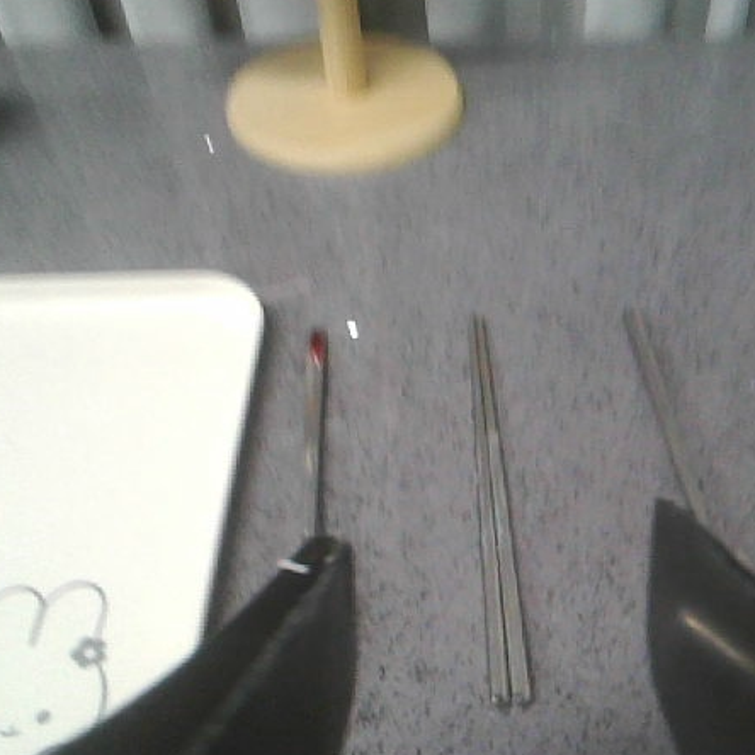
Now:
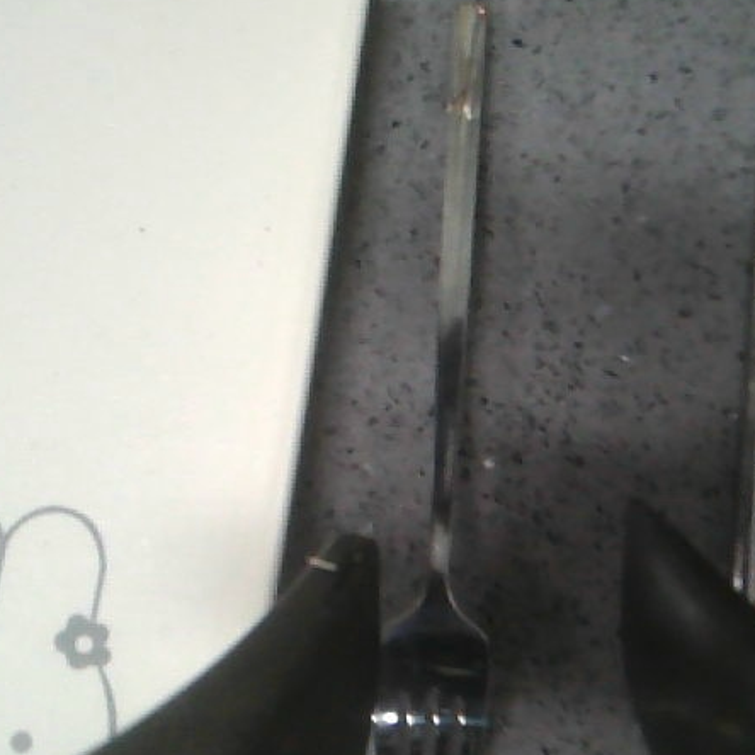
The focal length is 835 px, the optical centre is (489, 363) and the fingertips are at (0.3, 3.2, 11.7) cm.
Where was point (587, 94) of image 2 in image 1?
[380, 357]
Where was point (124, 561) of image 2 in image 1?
[117, 604]
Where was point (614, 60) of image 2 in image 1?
[392, 342]
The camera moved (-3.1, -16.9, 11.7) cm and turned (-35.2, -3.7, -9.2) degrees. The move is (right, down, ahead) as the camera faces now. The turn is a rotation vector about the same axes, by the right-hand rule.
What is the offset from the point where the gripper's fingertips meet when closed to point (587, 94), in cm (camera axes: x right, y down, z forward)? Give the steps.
Same point in image 1: (380, 357)
Lens distortion: small
With the camera's turn undone = (380, 357) rotated by (35.2, 3.7, 9.2) degrees = (469, -249)
Disparity in y = -249 - 94 = -343 px
Pixels from centre = -249 - 363 = -612 px
Depth = (focal length · move down - pixels from centre · move ahead) / disparity = (835 · (-16.9) - (-612) · 11.7) / (-343) = (-14111.5 - (-7160.4)) / (-343) = -6951.1 / (-343) = 20.3 cm
Right of the camera = (x - centre x) · depth / focal length = (587 - 489) · 20.3 / 835 = 2.4 cm
Down from the camera = (y - centre y) · depth / focal length = (94 - 363) · 20.3 / 835 = -6.5 cm
Offset = (right, down, depth) - fingertips = (2.4, -6.5, 20.3) - (0.3, 3.2, 11.7) = (2.1, -9.7, 8.6) cm
If I closed now, would that point be between the fingertips? no
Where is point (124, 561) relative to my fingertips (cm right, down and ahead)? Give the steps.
Same point in image 1: (117, 604)
Lens distortion: small
With the camera's turn undone = (117, 604) rotated by (35.2, 3.7, 9.2) degrees = (177, 15)
Disparity in y = 15 - 561 = -546 px
Pixels from centre = 15 - 363 = -348 px
Depth = (focal length · move down - pixels from centre · move ahead) / disparity = (835 · (-16.9) - (-348) · 11.7) / (-546) = (-14111.5 - (-4071.6)) / (-546) = -10039.9 / (-546) = 18.4 cm
Right of the camera = (x - centre x) · depth / focal length = (124 - 489) · 18.4 / 835 = -8.0 cm
Down from the camera = (y - centre y) · depth / focal length = (561 - 363) · 18.4 / 835 = 4.4 cm
Offset = (right, down, depth) - fingertips = (-8.0, 4.4, 18.4) - (0.3, 3.2, 11.7) = (-8.3, 1.2, 6.7) cm
If I closed now, would that point be between the fingertips? no
